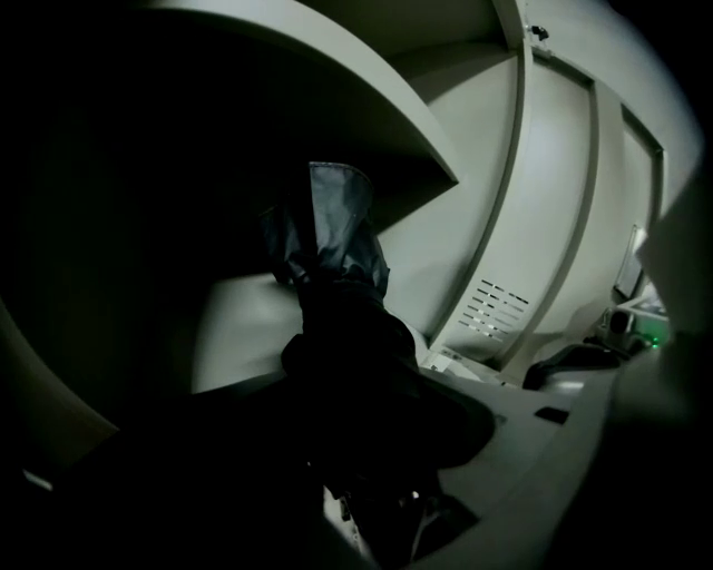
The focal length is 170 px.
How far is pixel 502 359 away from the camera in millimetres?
164

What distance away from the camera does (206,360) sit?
0.105 m

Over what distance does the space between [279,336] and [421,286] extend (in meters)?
0.181

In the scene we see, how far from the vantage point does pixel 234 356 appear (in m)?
0.119

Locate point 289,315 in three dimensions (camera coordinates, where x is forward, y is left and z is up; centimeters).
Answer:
(19.0, 8.0, -3.7)

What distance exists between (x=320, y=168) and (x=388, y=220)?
15.0 centimetres

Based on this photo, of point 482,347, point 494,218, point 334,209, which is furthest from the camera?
point 482,347

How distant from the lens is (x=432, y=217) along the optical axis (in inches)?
7.41

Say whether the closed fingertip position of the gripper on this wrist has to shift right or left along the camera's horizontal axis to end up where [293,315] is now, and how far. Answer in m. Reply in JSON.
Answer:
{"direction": "left", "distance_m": 0.084}

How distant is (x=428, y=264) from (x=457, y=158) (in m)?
0.124

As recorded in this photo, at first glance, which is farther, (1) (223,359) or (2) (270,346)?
(2) (270,346)

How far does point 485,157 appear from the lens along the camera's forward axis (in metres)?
0.131

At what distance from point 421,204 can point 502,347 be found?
0.686 ft

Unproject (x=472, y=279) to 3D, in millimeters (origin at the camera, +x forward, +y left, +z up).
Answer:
(150, -117, 5)

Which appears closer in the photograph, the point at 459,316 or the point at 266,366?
the point at 266,366

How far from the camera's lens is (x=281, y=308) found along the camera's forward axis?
19.6cm

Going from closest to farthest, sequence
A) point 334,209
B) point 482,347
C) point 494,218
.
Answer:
point 334,209 < point 494,218 < point 482,347

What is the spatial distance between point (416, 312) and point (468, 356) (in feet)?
0.307

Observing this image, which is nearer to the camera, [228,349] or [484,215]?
[228,349]

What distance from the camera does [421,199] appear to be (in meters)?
0.193

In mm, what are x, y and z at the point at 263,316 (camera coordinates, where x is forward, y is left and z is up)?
(175, 106, -36)

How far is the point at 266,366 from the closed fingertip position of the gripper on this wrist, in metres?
0.086

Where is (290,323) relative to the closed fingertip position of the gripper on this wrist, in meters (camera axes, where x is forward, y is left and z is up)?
(0.068, 0.083, 0.010)

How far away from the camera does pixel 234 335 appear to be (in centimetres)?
13.9

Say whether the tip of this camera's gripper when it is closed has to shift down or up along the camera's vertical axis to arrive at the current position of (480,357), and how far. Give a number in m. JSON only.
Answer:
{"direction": "down", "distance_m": 0.042}

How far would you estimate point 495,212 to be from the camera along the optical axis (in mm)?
132

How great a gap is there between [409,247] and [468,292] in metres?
0.096
